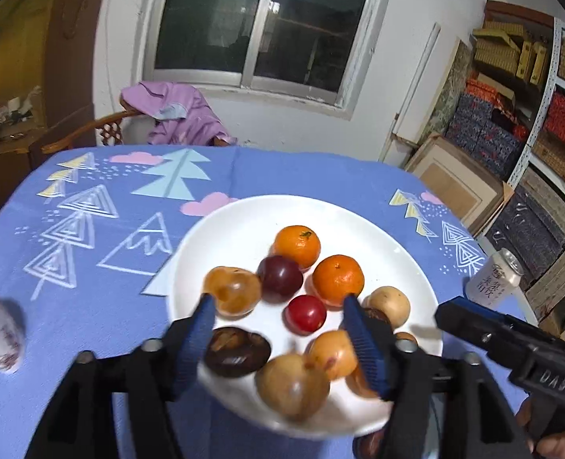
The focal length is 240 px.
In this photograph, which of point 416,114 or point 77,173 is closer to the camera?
point 77,173

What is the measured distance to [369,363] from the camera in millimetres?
74

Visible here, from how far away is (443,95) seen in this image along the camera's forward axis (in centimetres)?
109.8

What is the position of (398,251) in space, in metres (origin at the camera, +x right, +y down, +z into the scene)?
(0.138, 0.026, 0.269)

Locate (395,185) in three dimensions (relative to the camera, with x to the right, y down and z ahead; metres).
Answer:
(0.242, -0.096, 0.480)

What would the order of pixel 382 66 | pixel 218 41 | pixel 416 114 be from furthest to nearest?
pixel 416 114
pixel 382 66
pixel 218 41

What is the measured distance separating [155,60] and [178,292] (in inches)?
53.33

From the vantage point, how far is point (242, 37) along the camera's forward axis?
3.132 ft

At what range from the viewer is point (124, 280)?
0.623ft

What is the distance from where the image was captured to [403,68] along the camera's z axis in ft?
3.360

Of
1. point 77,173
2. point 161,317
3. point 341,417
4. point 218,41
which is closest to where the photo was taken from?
point 341,417

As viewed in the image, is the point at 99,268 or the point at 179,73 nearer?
the point at 99,268

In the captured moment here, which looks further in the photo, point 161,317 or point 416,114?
point 416,114

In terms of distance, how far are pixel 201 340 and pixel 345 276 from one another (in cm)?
13.9

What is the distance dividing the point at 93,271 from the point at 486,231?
1465mm

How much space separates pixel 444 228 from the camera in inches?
16.03

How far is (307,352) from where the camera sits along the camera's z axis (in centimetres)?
17.8

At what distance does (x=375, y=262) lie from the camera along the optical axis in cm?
27.3

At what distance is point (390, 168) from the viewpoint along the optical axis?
1.764 ft

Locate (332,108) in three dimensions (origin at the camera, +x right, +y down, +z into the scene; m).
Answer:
(0.281, -0.672, 1.220)

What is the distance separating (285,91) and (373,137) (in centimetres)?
57.7

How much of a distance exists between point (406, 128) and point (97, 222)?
5.068 feet

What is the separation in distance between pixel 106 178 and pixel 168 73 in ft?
3.549
